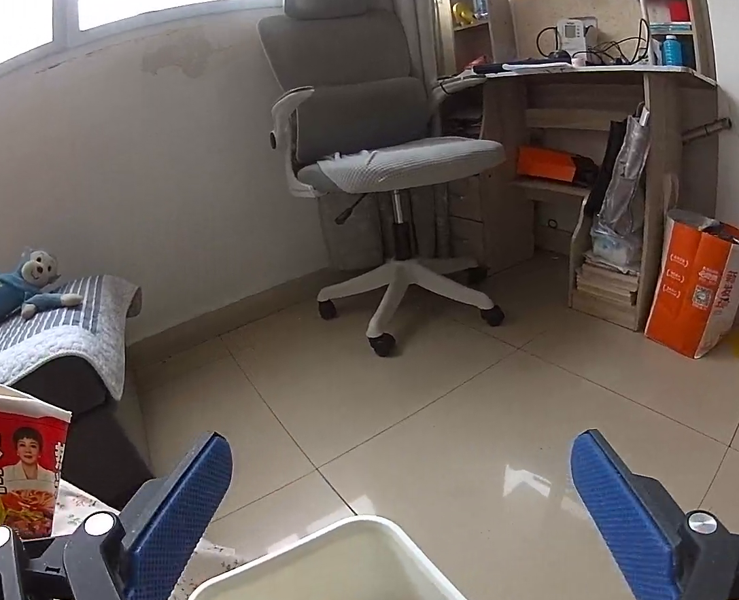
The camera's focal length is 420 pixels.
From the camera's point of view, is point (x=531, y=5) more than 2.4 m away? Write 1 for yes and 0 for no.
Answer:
0
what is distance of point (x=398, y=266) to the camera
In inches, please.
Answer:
49 in
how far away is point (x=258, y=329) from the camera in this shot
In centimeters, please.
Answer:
134 cm
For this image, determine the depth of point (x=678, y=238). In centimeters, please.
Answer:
79 cm
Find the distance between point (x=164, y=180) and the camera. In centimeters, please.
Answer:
113 cm
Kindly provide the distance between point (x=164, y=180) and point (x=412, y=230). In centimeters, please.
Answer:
78 cm
